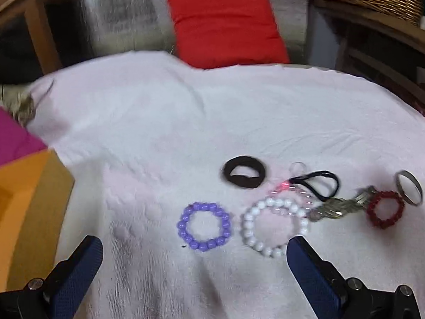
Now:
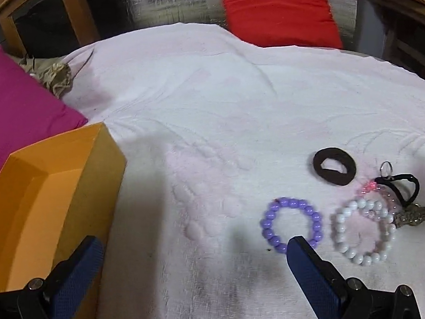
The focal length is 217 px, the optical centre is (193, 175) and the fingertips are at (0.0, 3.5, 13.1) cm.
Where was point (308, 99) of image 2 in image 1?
[235, 115]
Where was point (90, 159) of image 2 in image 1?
[41, 179]
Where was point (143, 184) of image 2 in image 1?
[86, 199]
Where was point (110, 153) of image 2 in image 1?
[59, 174]
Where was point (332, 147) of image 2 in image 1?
[241, 156]
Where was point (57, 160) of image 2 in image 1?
[19, 181]
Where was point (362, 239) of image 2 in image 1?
[272, 234]
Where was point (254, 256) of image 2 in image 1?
[171, 251]
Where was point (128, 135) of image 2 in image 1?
[76, 158]
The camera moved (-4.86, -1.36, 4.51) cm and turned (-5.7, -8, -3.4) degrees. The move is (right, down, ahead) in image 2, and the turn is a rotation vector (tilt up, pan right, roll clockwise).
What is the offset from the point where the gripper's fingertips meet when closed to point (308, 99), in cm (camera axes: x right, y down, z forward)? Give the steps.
Match in image 1: (235, 115)
Lens distortion: too large to triangulate
Estimated depth ≈ 27.4 cm
Right of the camera ≈ 17.2 cm
Down from the camera ≈ -11.3 cm
Offset = (right, down, depth) - fingertips = (17.2, -11.3, 27.4) - (0.0, 3.5, 13.1) = (17.2, -14.8, 14.3) cm
Between the fingers? no
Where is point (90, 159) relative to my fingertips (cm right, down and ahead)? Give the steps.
Match in image 1: (41, 179)
Lens distortion: too large to triangulate
Estimated depth ≈ 18.3 cm
Right of the camera ≈ -9.5 cm
Down from the camera ≈ -1.5 cm
Offset = (right, down, depth) - fingertips = (-9.5, -1.5, 18.3) - (0.0, 3.5, 13.1) = (-9.5, -5.0, 5.2) cm
Between the fingers? no
